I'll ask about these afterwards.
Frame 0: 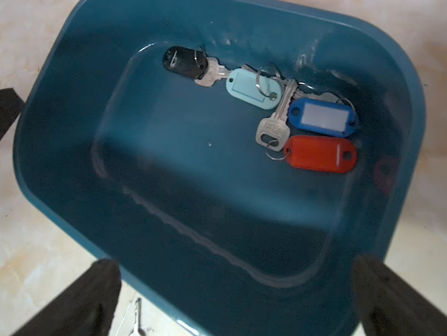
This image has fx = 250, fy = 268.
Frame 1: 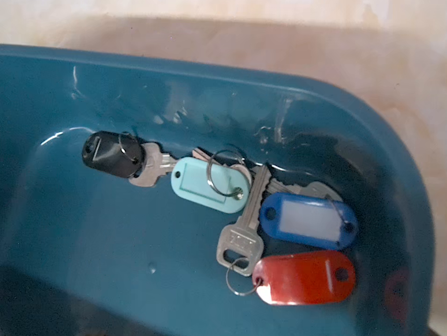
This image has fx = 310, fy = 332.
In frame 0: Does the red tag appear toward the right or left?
right
